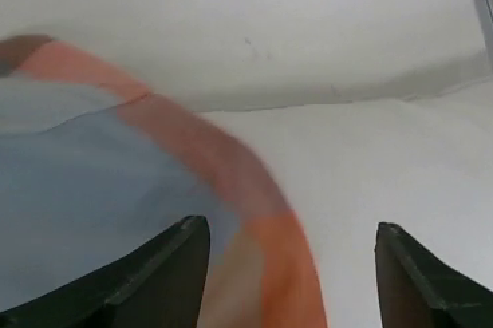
fingertips to the plump plain white pillow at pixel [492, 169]: 8.9 inches
